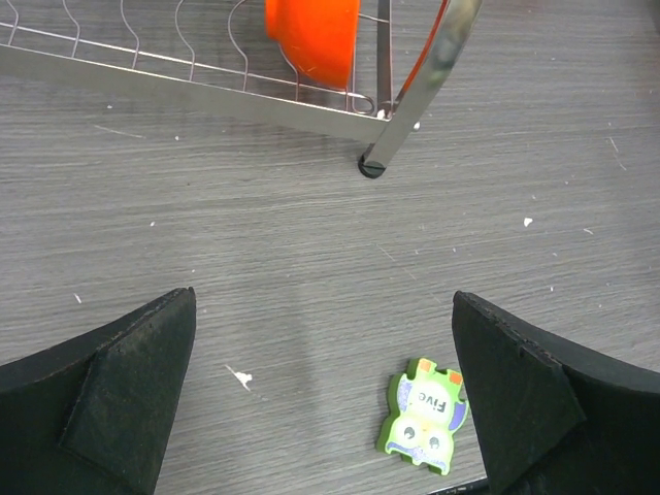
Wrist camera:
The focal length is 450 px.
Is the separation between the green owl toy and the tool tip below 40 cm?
Yep

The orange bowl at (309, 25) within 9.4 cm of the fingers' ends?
Nope

